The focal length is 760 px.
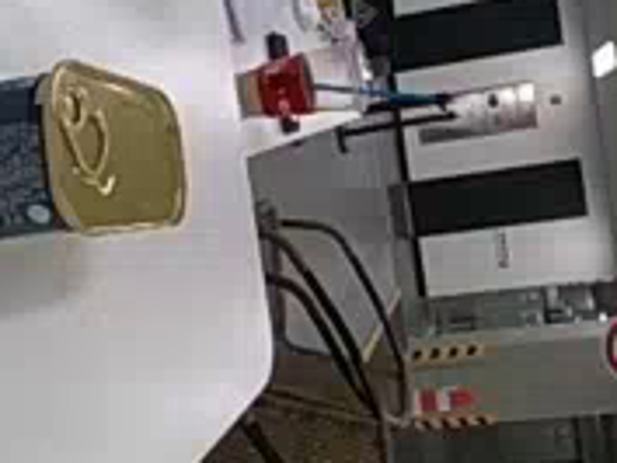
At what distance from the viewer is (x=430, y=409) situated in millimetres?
4694

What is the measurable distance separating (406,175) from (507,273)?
167.8 centimetres

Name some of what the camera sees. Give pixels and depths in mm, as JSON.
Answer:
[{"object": "gold-lidded rectangular can", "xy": [120, 151], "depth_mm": 266}]

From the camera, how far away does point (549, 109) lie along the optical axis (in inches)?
341.09

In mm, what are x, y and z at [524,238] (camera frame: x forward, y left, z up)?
(9006, -2554, -74)

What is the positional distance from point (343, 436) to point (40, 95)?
1.390 meters

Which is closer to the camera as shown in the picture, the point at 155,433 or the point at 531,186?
the point at 155,433

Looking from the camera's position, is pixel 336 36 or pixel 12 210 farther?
pixel 336 36

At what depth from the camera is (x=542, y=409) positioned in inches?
287.49

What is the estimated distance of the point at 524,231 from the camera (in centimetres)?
899.1

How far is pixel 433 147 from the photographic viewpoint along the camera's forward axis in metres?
8.966

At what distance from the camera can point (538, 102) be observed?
341.14 inches

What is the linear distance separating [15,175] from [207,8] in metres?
0.347

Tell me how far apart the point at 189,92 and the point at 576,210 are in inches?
352.39

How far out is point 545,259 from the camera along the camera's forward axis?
354.88 inches

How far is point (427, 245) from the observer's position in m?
9.196

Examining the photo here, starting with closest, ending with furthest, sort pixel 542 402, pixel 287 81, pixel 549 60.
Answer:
pixel 287 81 → pixel 542 402 → pixel 549 60

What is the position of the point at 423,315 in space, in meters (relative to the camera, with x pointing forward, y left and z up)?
(9.373, -1.405, -1.015)
